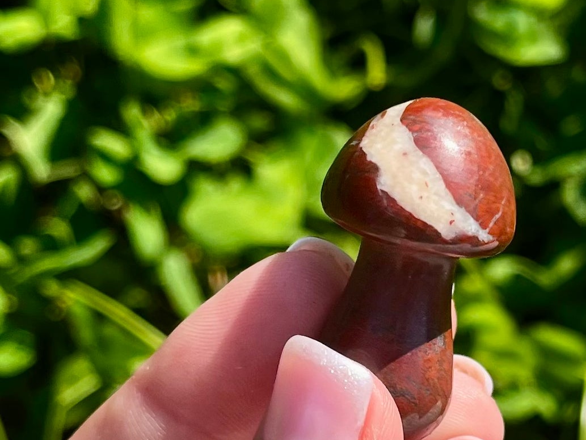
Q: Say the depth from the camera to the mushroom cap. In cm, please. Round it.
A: The mushroom cap sits 13cm from the camera.
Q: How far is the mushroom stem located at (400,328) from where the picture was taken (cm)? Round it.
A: The z-distance from the camera to the mushroom stem located at (400,328) is 14cm.
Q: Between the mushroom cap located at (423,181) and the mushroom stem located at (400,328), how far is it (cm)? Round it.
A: The actual distance between the mushroom stem located at (400,328) and the mushroom cap located at (423,181) is close to 2cm.
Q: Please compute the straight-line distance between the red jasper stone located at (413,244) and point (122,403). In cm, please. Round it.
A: The vector from the red jasper stone located at (413,244) to point (122,403) has a length of 5cm.
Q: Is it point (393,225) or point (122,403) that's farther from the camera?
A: Out of point (393,225) and point (122,403), the one further from the camera is point (122,403).
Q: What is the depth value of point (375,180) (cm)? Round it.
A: Point (375,180) appears at a camera distance of 13cm.
